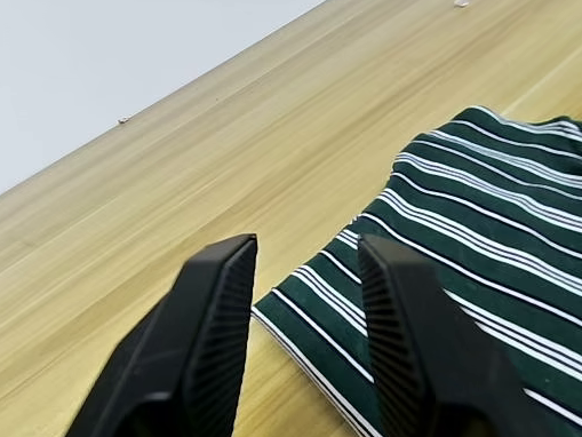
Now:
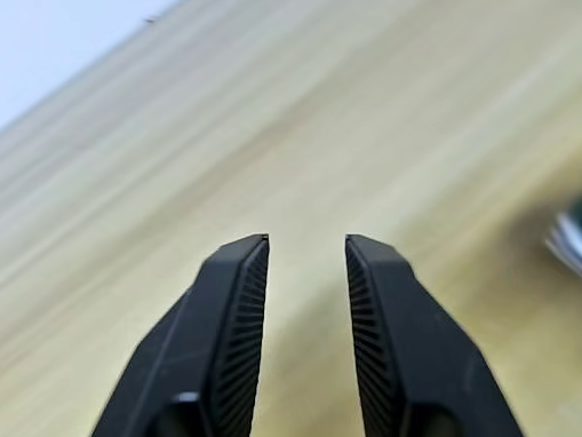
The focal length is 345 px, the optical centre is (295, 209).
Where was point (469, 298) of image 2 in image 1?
[296, 414]
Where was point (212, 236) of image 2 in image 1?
[108, 341]
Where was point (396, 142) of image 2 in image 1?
[276, 254]
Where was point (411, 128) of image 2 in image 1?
[290, 242]
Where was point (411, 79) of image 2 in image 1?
[299, 195]
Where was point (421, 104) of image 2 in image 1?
[302, 220]
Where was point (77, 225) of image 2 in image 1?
out of view
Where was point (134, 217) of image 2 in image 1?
[45, 317]
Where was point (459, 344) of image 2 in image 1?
on the gripper
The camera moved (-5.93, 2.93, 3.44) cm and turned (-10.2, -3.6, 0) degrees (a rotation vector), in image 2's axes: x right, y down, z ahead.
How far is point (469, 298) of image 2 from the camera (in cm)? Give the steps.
In image 1: (296, 414)
Lens distortion: small
With the camera's turn undone = (296, 414) rotated by (10.2, 3.6, 0) degrees = (317, 338)
Disparity in x = 317 - 469 = -152 px
Pixels from centre = 317 - 295 = 22 px
Depth = (focal length * move right - pixels from centre * move ahead) / disparity = (345 * (-5.93) - 22 * 3.44) / (-152) = (-2045.85 - 75.68) / (-152) = -2121.53 / (-152) = 14.0 cm
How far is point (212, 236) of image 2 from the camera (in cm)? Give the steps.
In image 1: (108, 341)
Lens distortion: small
With the camera's turn undone = (108, 341) rotated by (10.2, 3.6, 0) degrees = (143, 272)
Disparity in x = 143 - 212 = -69 px
Pixels from centre = 143 - 295 = -152 px
Depth = (focal length * move right - pixels from centre * move ahead) / disparity = (345 * (-5.93) - (-152) * 3.44) / (-69) = (-2045.85 - (-522.88)) / (-69) = -1522.97 / (-69) = 22.1 cm
